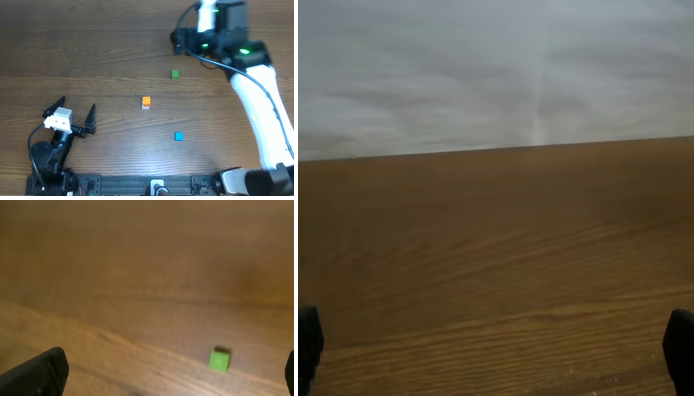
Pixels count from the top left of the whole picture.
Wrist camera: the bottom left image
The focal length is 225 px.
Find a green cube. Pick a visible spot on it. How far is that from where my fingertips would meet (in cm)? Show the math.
Where the fingertips would meet: at (175, 361), depth ~ 9.9 cm
Green cube: at (218, 360), depth ~ 33.3 cm
Ahead = object depth - fingertip depth = 33.3 - 9.9 = 23.4 cm
Right of the fingertips ~ 6.4 cm
Down from the fingertips ~ 7.0 cm
Straight-line distance = sqrt(ahead**2 + right**2 + down**2) = sqrt(23.4**2 + 6.4**2 + 7.0**2) = 25.2 cm
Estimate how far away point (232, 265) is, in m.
0.391
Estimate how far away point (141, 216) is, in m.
0.468
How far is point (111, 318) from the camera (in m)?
0.424
